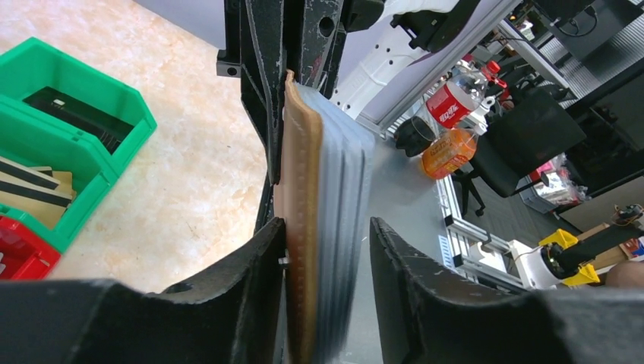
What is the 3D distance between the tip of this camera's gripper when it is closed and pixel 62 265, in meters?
0.407

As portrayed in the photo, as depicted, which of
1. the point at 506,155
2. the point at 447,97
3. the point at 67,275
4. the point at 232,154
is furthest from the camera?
the point at 506,155

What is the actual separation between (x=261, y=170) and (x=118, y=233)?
27.6 centimetres

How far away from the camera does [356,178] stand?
0.099m

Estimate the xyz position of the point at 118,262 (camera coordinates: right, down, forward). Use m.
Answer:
(-0.272, 0.106, 0.424)

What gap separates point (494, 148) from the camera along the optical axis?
273.7cm

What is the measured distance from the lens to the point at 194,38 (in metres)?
0.758

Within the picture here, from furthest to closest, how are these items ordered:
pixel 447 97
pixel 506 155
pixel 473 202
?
pixel 473 202 > pixel 506 155 > pixel 447 97

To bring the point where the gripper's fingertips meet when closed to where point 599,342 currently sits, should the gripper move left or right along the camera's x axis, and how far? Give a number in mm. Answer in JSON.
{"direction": "right", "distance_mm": 25}

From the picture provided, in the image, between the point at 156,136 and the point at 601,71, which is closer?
the point at 156,136

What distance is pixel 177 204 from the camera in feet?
1.686

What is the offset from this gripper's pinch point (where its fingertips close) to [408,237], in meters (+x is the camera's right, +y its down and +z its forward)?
(0.194, 0.115, 0.641)

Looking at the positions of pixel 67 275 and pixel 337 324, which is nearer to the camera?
pixel 337 324

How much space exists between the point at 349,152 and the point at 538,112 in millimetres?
3073

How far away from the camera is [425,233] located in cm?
84.2

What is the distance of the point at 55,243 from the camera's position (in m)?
0.363

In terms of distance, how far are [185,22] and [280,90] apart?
0.754 metres

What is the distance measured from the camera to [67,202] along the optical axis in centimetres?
41.6

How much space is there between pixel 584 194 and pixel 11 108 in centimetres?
471.2

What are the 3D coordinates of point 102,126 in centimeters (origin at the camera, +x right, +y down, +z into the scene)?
(-33.8, -8.4, 49.0)

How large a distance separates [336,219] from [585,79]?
17.179 ft

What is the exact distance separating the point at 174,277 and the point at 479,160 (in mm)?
2411

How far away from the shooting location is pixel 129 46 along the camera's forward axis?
2.085 ft

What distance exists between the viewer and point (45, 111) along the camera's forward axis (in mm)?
440

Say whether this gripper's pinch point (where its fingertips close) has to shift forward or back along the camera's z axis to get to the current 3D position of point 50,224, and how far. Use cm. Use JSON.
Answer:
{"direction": "forward", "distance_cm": 24.2}

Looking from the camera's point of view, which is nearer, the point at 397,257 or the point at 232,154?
the point at 397,257

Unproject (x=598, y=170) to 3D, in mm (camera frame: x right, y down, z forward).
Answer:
(3280, -143, 3916)
